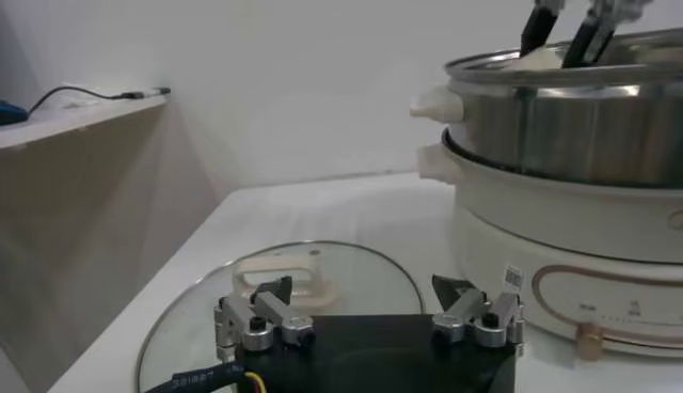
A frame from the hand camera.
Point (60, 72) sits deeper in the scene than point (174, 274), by twenty centimetres.
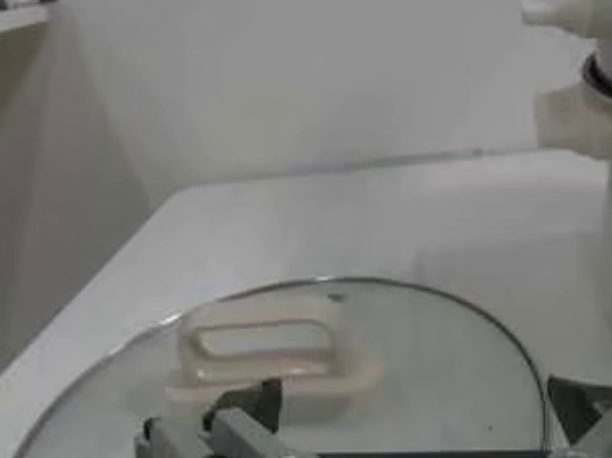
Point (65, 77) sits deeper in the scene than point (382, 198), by ten centimetres.
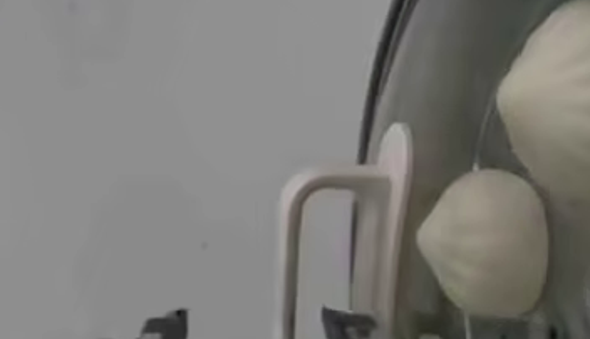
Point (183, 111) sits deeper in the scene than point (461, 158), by twenty-one centimetres.
